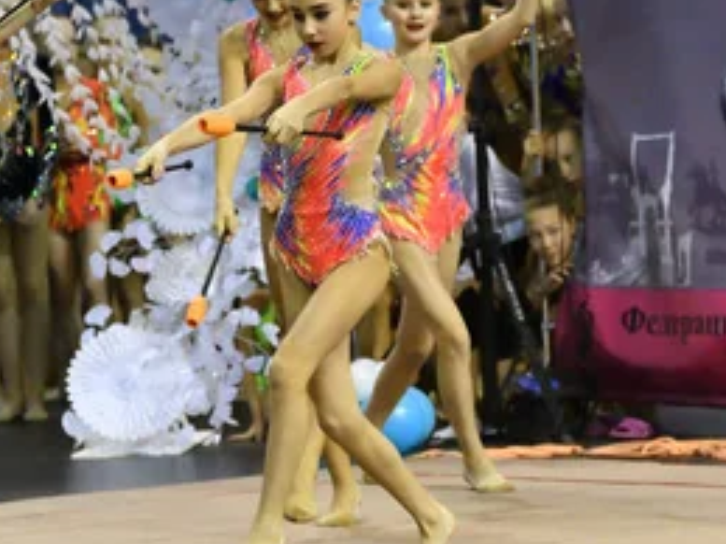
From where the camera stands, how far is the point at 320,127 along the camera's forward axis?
32.3 feet

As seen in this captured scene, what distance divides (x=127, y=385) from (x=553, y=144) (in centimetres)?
176

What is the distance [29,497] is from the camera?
1362 cm

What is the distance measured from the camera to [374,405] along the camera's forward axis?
40.6 ft

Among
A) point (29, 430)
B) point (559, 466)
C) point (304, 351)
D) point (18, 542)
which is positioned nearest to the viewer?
point (304, 351)

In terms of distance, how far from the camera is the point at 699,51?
1464 centimetres

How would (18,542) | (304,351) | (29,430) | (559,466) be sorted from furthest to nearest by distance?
1. (29,430)
2. (559,466)
3. (18,542)
4. (304,351)

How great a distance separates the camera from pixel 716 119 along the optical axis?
14.6 m

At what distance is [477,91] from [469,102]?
0.29 feet

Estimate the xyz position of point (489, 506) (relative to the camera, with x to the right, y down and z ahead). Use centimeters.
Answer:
(36, 67, 1231)

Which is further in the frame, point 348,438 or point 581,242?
point 581,242

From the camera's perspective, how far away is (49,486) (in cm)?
1409

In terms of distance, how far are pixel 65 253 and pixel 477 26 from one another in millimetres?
3918

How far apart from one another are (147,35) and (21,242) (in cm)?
103

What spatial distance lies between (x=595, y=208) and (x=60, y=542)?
3954mm

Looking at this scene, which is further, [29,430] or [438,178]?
[29,430]

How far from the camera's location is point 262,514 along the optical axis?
929 centimetres

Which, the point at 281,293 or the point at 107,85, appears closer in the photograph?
the point at 281,293

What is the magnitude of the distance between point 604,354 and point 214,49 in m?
1.76

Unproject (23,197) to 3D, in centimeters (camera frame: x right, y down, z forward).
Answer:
(-137, -30, 1723)

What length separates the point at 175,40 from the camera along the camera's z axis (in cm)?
1544

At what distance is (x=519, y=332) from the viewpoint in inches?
594

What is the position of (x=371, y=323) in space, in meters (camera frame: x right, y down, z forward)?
(0.03, 0.18, 14.91)
